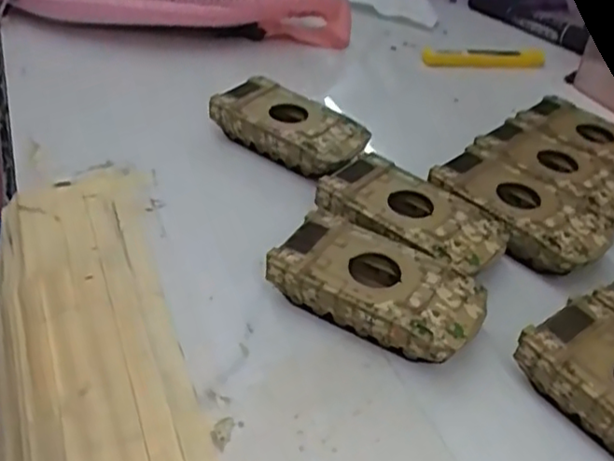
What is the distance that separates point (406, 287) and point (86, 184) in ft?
0.63

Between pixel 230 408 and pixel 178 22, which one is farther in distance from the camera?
pixel 178 22

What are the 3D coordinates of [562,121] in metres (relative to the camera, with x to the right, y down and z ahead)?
(0.166, -0.071, 0.423)

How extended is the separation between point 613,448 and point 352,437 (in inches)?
4.14

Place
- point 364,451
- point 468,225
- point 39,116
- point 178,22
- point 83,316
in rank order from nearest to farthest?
point 364,451 → point 83,316 → point 468,225 → point 178,22 → point 39,116

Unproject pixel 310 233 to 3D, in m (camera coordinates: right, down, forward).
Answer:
(0.002, 0.002, 0.313)

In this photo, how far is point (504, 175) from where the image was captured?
0.37 metres

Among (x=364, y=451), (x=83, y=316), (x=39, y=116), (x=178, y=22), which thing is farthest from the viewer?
(x=39, y=116)

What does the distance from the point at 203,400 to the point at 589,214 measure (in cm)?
22.7

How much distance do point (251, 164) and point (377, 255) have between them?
12.4 cm

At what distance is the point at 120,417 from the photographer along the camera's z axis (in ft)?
0.81

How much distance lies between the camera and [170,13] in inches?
19.36

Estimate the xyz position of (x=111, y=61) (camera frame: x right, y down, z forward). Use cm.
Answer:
(-16.5, -14.3, 55.0)

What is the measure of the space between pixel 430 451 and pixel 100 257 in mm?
179

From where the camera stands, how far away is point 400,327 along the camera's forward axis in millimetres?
278

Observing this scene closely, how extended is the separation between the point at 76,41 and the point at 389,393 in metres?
0.40

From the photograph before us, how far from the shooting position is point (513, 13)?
23.66 inches

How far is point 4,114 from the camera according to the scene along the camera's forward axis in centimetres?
42.4

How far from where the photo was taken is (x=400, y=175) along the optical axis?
36.3cm

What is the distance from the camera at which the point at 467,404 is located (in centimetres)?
27.9

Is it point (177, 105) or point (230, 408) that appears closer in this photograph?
point (230, 408)

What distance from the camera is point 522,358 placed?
27.7cm

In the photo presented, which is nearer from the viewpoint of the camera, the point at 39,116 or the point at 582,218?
the point at 582,218
